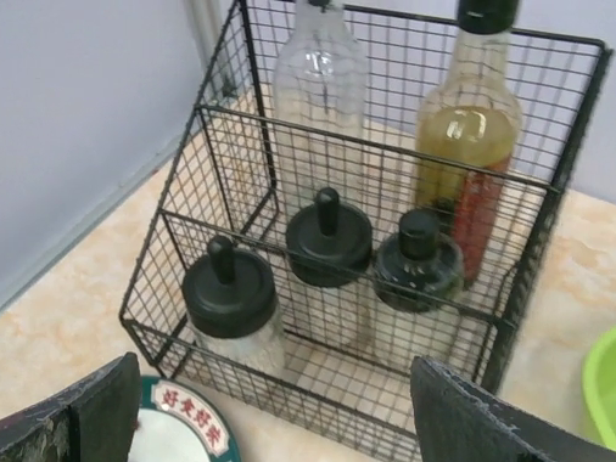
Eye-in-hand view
[request] will need to grip the shaker at pixel x=329, y=231, how wide is it
[reply] 52 millimetres
[request] Could you work out the distance between the basket at pixel x=336, y=404 and the shaker at pixel x=329, y=231?
[reply] 119 millimetres
